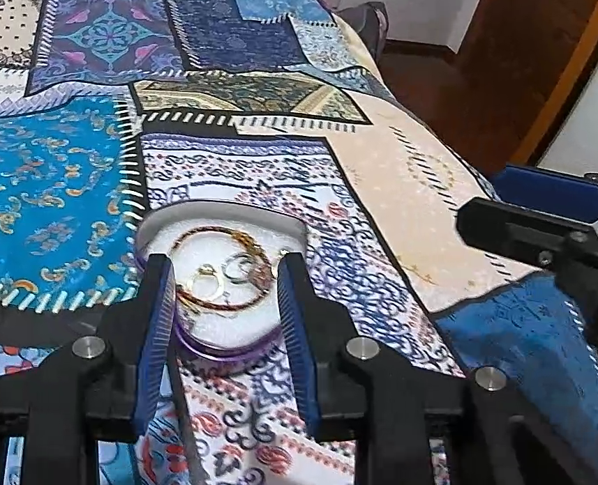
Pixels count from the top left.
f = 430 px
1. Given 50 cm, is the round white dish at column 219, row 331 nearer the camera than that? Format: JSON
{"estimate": true}
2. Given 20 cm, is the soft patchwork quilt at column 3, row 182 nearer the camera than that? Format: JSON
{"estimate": false}
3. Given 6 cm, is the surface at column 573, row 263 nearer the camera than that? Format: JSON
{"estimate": false}
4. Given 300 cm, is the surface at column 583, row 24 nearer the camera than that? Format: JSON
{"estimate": true}
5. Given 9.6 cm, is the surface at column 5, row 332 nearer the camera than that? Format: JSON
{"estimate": false}
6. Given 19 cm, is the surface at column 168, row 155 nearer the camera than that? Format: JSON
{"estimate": false}
